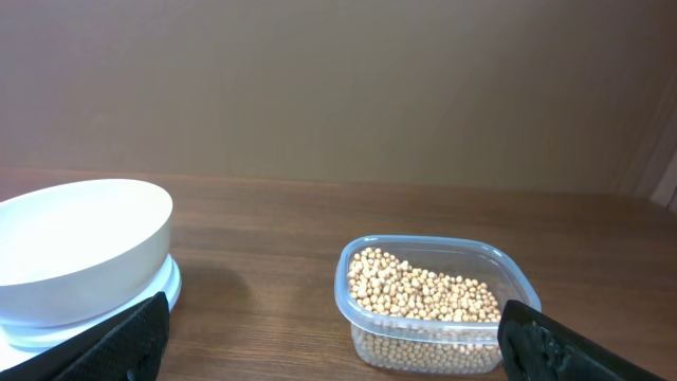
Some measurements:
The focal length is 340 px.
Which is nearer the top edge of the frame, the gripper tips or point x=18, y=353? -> The gripper tips.
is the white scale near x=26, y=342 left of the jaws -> Yes.
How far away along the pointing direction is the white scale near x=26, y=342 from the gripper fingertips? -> 11.7cm.
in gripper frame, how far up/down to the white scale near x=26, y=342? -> 14.5cm down.
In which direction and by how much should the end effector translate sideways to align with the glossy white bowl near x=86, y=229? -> 26.5cm to the left.
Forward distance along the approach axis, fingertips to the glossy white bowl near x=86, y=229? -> 23.7cm.
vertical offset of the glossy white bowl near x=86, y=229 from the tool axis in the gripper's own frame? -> 11.6cm down.
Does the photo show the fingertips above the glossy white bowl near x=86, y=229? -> No.
